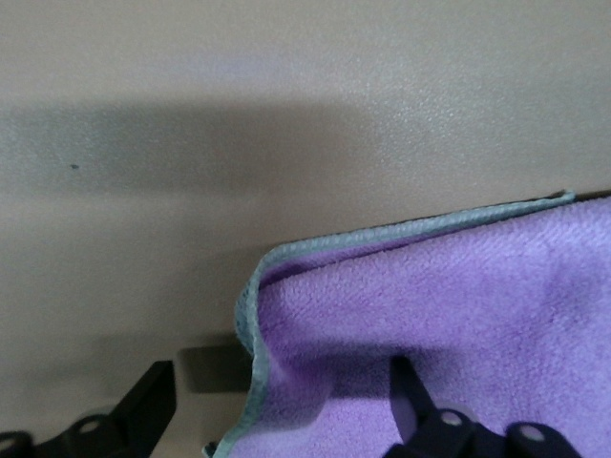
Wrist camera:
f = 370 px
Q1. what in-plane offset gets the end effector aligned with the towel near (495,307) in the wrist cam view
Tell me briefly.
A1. Jog 8 cm right and 4 cm up.

